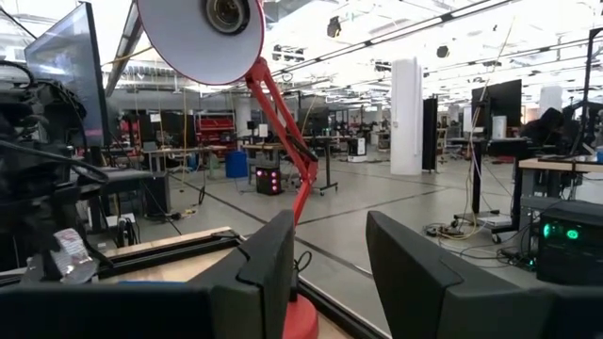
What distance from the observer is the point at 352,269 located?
8.206ft

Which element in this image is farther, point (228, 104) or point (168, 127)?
point (228, 104)

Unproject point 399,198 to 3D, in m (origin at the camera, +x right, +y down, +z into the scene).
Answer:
(1.437, 0.401, 4.539)

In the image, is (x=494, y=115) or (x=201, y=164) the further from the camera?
(x=201, y=164)

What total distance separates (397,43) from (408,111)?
51.88 inches

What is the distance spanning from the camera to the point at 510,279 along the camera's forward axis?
7.509ft

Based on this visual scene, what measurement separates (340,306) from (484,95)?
296.3 cm

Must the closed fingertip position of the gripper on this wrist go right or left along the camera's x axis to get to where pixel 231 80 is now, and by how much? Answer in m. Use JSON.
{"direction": "left", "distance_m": 0.083}

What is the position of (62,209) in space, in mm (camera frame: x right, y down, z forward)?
(-330, 53, 418)

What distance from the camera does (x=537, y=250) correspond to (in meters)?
2.275

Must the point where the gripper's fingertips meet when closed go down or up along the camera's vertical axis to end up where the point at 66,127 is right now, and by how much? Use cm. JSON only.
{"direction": "up", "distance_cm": 11.2}

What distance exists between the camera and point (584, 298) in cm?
3.5

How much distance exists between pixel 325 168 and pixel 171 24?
18.911ft

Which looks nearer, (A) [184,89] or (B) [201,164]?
(A) [184,89]

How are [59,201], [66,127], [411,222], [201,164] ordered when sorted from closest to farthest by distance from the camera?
1. [59,201]
2. [66,127]
3. [411,222]
4. [201,164]

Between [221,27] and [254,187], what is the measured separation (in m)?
5.008

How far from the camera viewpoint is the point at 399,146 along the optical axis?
18.278ft

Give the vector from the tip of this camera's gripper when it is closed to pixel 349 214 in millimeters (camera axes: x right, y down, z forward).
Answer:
(588, 530, 3801)

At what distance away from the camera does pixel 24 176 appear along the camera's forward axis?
399 mm

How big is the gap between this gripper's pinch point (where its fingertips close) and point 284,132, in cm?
37.2

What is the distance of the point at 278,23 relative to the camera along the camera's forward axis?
4.896 m

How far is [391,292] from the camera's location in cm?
8.3

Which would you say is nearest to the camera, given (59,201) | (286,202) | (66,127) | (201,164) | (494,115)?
(59,201)

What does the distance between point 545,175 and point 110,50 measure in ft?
16.246

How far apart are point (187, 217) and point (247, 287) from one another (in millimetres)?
3999

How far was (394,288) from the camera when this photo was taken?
0.081 m

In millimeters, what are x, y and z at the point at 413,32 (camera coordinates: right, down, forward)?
(1843, -2302, 5054)
